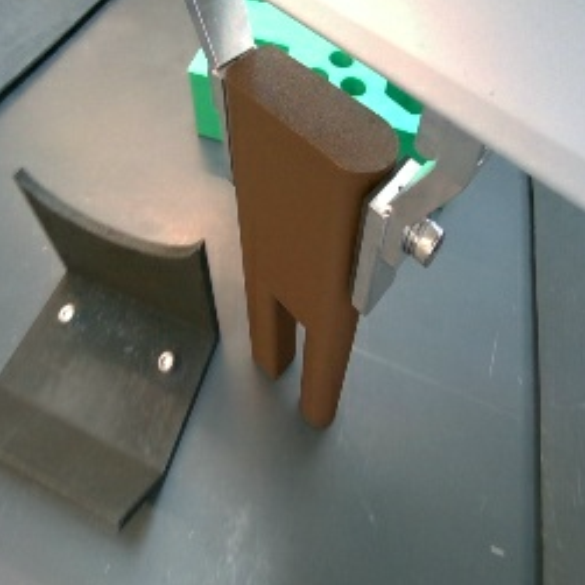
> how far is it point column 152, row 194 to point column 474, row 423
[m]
0.275 meters
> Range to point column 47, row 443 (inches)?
7.5 inches
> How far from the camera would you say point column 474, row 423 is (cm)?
23.3 centimeters
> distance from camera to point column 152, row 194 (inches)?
12.0 inches
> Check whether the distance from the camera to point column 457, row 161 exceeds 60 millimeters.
yes
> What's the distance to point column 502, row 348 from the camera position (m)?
0.257 meters
